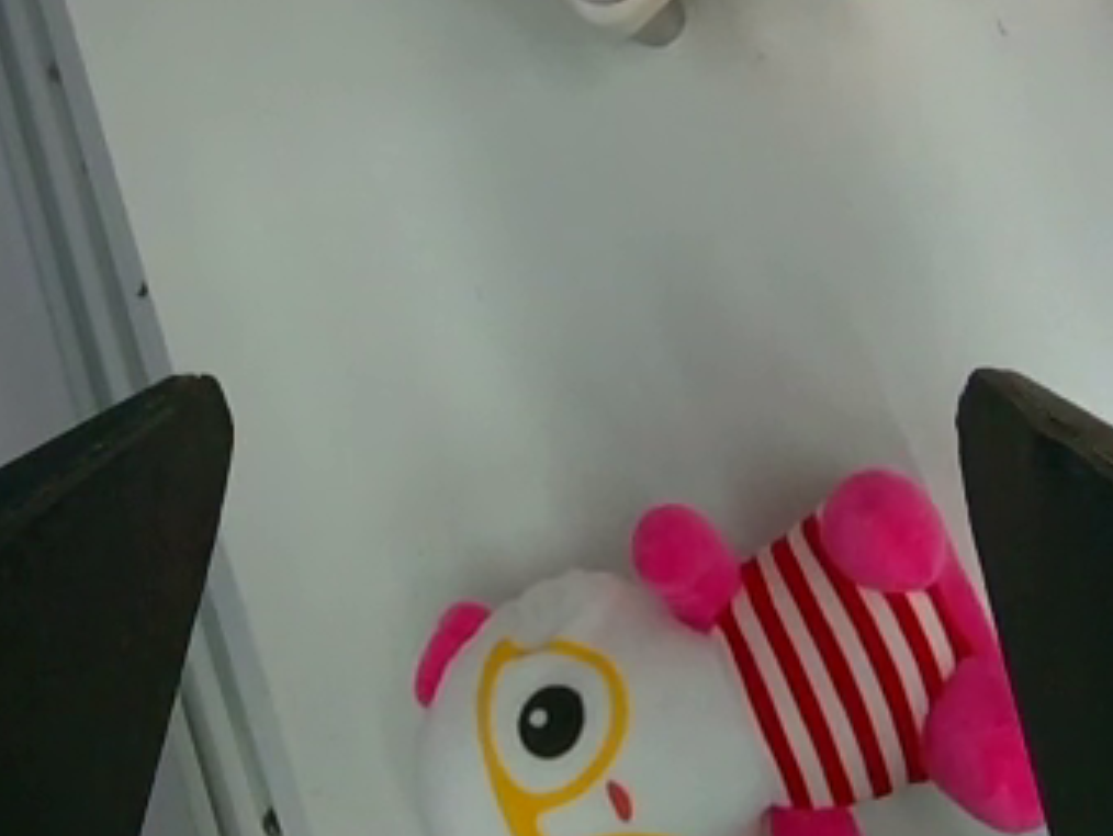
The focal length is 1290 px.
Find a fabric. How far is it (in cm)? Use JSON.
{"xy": [844, 666], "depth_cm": 37.7}
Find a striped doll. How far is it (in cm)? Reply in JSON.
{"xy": [676, 732], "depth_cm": 37.2}
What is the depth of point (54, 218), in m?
0.578
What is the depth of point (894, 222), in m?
0.454
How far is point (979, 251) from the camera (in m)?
0.445
